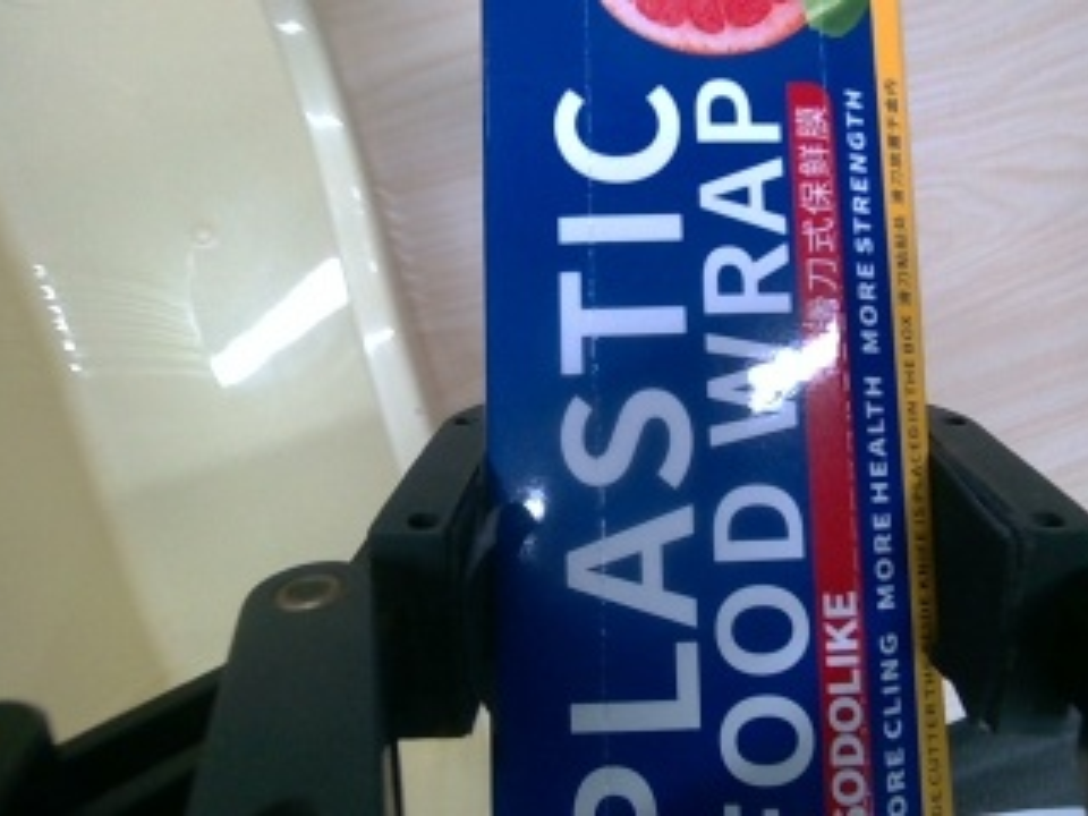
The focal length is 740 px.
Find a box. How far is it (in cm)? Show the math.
Position in the image: (719, 688)
Opposite edges: (491, 411), (923, 403)
Span in pixels = √((923 - 491)² + (411 - 403)²) = 432 px
True span ≈ 5.1 cm
Depth = focal length × true span / span in pixels = 740 × 5.1 / 432 = 8.7 cm
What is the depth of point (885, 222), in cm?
9.1
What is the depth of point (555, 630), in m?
0.08
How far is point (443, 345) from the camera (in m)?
0.32
